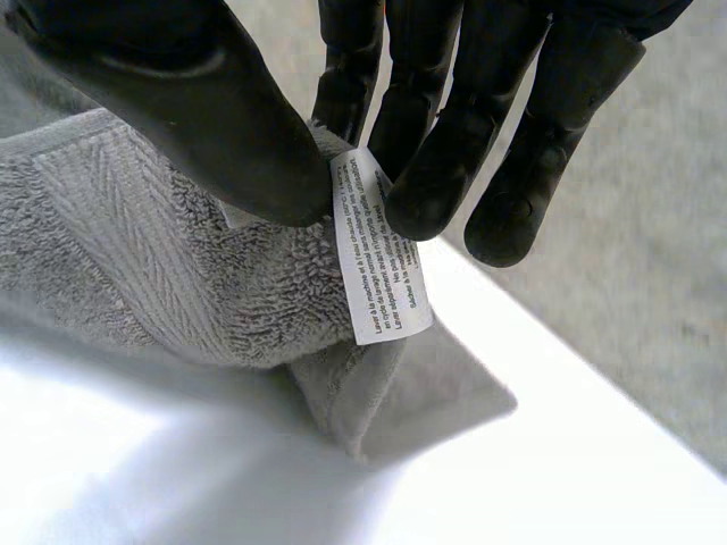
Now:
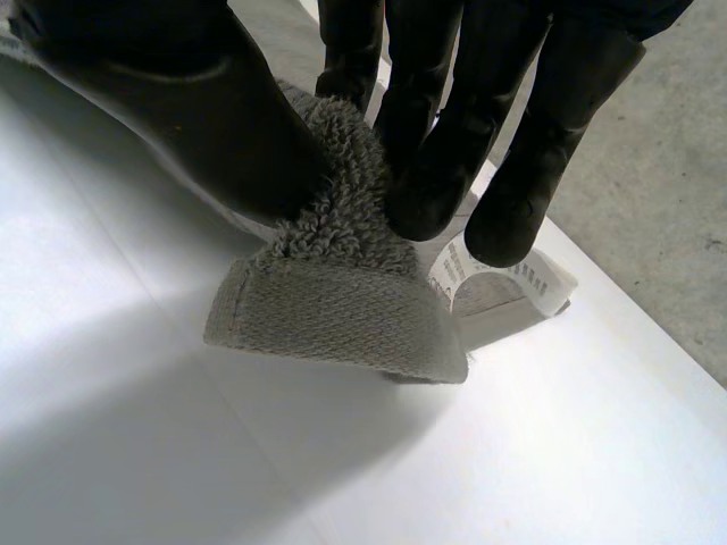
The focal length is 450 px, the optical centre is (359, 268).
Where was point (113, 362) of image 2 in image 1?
out of view
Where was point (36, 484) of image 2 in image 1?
out of view
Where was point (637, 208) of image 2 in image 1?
[610, 298]
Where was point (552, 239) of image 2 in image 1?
[532, 334]
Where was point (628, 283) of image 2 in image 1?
[613, 372]
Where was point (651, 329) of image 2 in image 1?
[641, 422]
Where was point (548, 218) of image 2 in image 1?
[526, 311]
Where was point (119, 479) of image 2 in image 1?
out of view
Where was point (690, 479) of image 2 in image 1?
out of view
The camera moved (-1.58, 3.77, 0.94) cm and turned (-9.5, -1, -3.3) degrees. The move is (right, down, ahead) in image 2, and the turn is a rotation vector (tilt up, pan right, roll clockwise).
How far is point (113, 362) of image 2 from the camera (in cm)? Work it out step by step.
Match in image 1: out of view, so can't triangulate
Estimated depth ~ 14.0 cm
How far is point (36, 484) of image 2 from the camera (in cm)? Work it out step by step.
Match in image 1: out of view, so can't triangulate
Estimated depth ~ 11.1 cm
